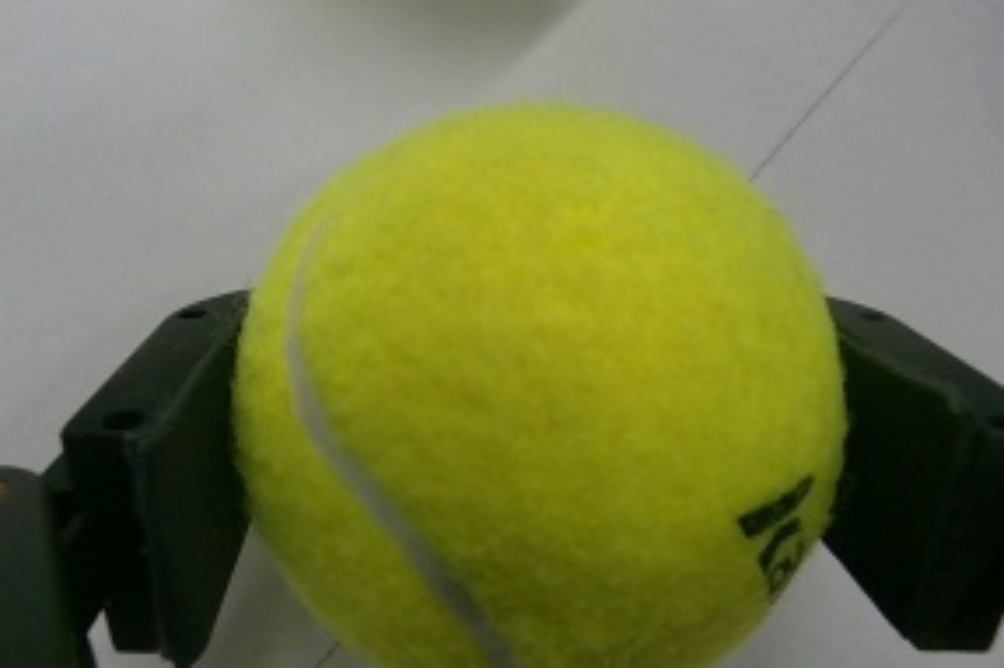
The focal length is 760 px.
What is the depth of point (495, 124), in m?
0.067
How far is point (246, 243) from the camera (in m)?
0.126
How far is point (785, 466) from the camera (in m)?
0.064
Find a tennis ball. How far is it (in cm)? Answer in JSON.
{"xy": [540, 379], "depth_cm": 5.8}
